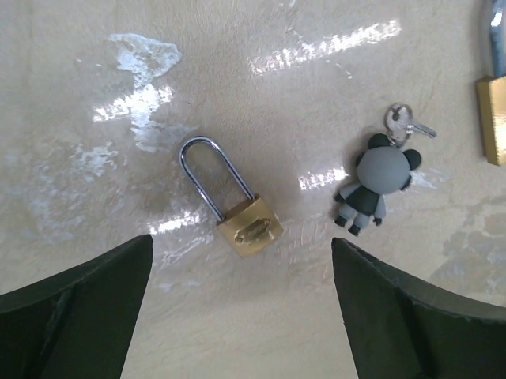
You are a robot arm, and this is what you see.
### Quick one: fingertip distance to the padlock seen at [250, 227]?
2.7 centimetres

